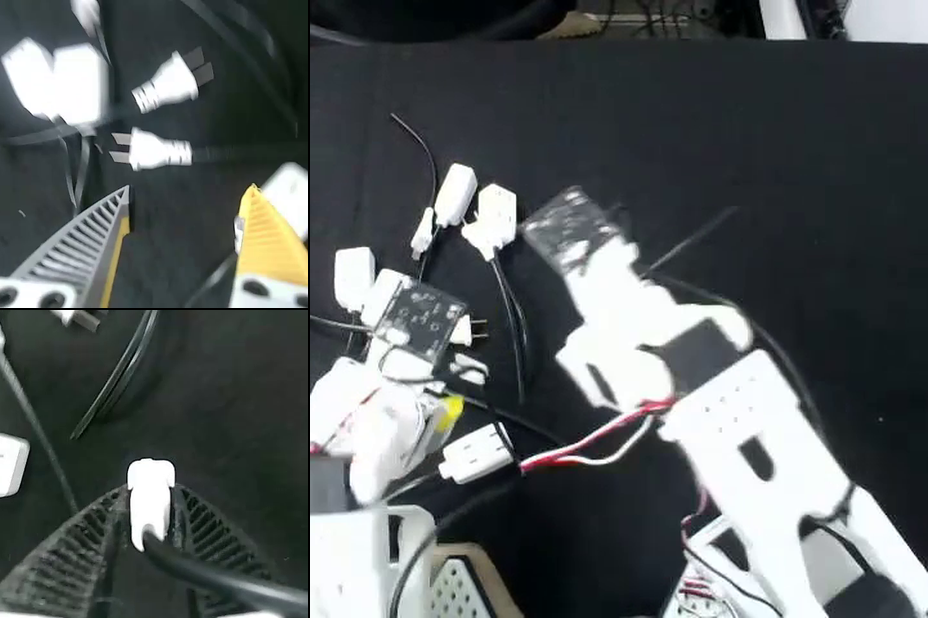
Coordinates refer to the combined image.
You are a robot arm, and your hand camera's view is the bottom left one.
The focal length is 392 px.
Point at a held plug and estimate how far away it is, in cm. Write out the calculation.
Position in the image: (148, 519)
Opposite edges: (130, 505), (170, 505)
Size in the image = 170 - 130 = 40 px
True size ~ 1.3 cm
Depth = focal length * true size / size in the image = 392 * 1.3 / 40 = 12.7 cm
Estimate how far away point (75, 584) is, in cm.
8.8
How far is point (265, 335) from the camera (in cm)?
21.8
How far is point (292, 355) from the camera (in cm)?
21.8
